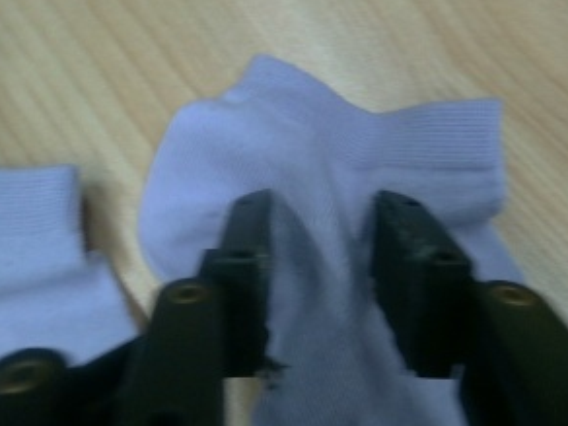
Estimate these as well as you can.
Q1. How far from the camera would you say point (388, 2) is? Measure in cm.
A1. It's about 12.8 cm away.

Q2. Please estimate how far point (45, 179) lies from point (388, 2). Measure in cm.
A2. Straight line: 10.9 cm.

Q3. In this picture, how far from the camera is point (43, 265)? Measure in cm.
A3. It's roughly 10.0 cm from the lens.

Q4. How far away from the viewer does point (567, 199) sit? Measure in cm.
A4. 11.6 cm or so.

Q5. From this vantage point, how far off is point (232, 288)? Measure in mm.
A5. I'd say 71 mm.

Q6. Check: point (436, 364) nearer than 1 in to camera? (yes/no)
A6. no

